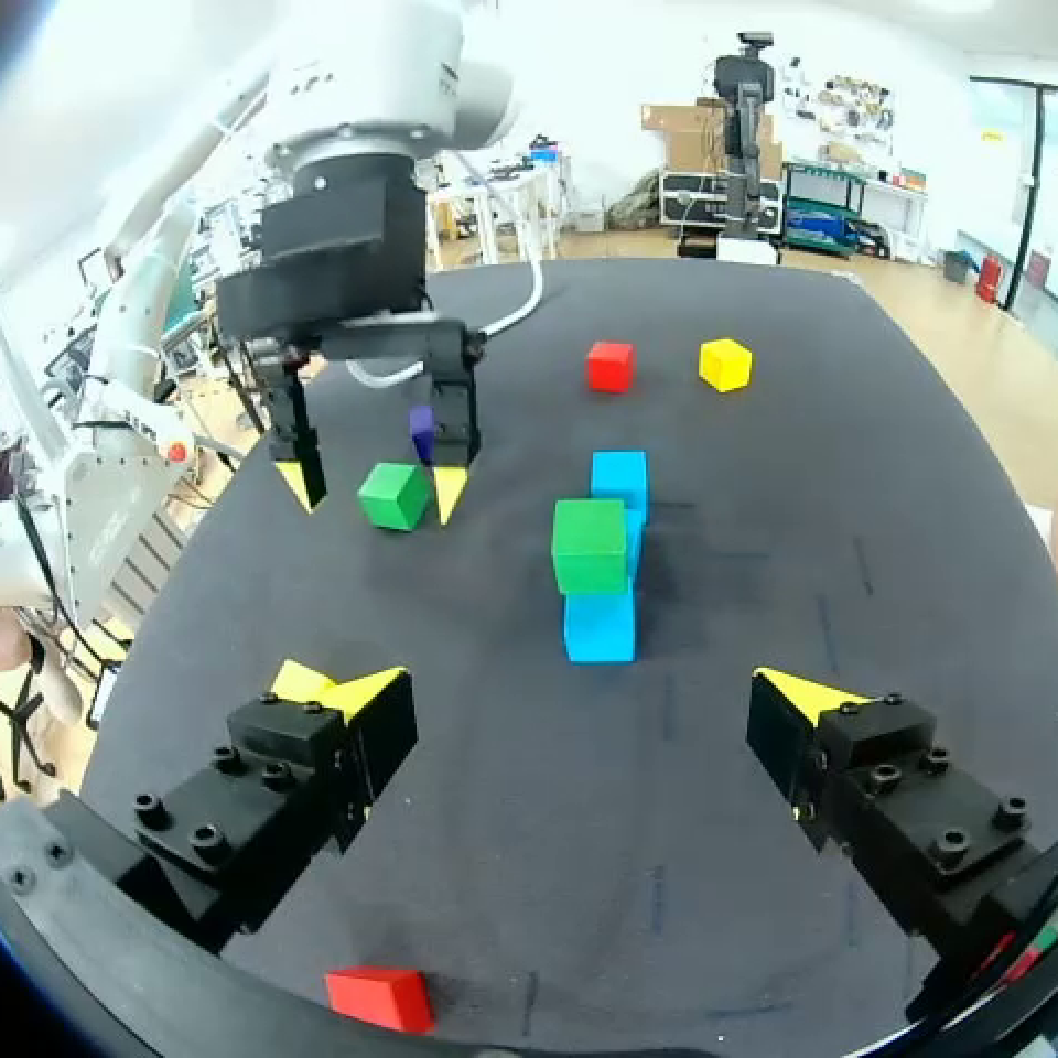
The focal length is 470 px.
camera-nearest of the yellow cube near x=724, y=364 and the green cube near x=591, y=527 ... green cube
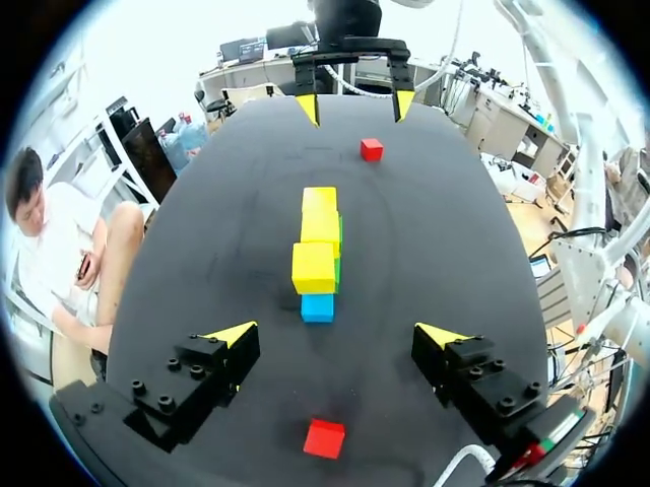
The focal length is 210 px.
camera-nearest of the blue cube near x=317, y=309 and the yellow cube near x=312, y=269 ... yellow cube
